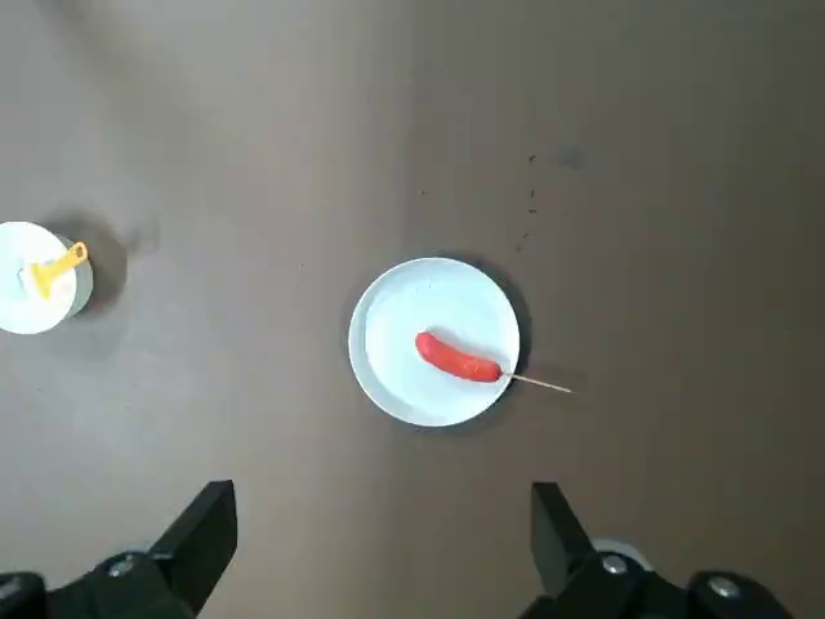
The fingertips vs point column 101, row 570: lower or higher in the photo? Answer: higher
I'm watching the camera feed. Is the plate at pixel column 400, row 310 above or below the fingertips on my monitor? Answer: above
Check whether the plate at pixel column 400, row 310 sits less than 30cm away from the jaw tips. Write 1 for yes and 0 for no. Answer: 0
